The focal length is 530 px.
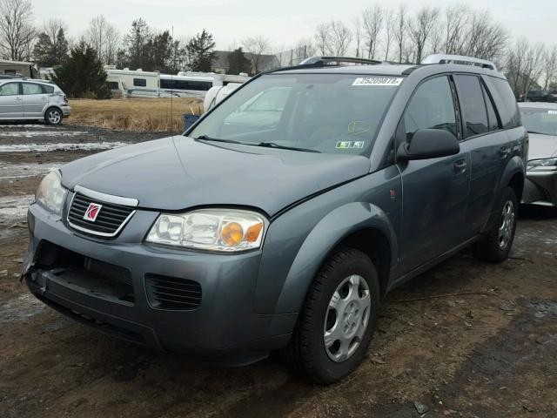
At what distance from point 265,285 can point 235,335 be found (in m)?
0.26

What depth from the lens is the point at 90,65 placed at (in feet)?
150

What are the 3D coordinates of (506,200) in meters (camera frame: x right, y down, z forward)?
(2.08, -0.08, 4.88)

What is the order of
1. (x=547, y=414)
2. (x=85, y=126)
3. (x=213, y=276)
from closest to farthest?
(x=213, y=276) → (x=547, y=414) → (x=85, y=126)

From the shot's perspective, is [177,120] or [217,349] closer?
[217,349]

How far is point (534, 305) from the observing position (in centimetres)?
424

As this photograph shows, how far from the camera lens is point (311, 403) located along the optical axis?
276 centimetres

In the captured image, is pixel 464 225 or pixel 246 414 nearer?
pixel 246 414

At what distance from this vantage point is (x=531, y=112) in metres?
8.52

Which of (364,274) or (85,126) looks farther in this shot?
(85,126)

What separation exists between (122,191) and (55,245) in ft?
1.65

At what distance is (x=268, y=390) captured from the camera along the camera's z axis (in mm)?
2889

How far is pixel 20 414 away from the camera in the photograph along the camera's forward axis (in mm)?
2588

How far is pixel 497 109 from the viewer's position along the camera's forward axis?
4.82 metres

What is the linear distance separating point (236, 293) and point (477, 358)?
71.4 inches

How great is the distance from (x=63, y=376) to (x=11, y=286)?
154cm

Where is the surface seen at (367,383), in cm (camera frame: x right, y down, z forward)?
(50, 97, 298)

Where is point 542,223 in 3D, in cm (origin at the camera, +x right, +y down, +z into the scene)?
(350, 19, 709)

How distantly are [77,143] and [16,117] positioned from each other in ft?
19.8

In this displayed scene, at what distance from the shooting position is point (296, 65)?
4520 mm

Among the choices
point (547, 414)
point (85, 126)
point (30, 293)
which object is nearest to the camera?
point (547, 414)

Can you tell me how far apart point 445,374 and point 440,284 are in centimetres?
160

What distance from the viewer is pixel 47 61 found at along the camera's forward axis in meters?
74.5
